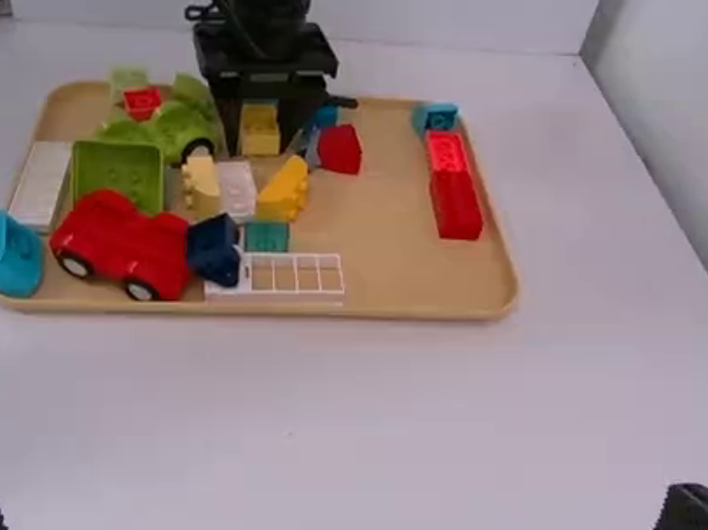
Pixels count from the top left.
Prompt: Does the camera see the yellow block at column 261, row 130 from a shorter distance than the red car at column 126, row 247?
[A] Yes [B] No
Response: B

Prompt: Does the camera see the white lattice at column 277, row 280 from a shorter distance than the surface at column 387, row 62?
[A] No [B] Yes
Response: B

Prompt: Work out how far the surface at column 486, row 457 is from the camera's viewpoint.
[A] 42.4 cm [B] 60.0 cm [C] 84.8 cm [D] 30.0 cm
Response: A

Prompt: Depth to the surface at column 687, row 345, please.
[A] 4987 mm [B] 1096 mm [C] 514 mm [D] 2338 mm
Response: C

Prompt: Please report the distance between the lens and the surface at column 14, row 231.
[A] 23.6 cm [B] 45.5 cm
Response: B

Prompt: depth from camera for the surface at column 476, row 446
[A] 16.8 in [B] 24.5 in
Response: A

